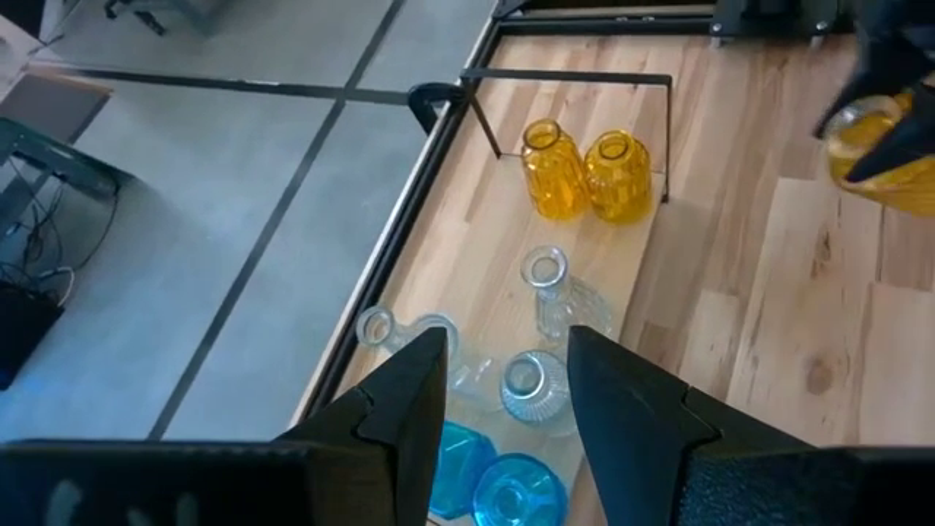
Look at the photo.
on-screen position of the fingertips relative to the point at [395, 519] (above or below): above
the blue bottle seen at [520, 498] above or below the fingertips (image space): below
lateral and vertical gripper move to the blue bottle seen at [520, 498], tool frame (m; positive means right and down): (0.025, 0.214)
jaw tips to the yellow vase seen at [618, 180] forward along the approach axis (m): 0.336
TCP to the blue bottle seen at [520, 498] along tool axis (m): 0.162
